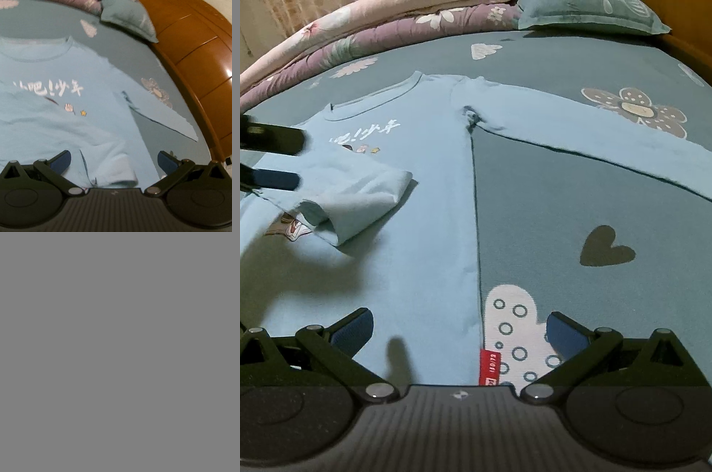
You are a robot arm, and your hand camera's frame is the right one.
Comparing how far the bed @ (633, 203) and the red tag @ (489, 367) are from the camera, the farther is the bed.
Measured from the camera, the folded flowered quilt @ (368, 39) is 64.1 centimetres away.
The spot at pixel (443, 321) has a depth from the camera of 16.1 centimetres.
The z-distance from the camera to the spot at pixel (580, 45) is 48.1 centimetres.
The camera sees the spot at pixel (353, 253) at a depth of 20.2 centimetres.
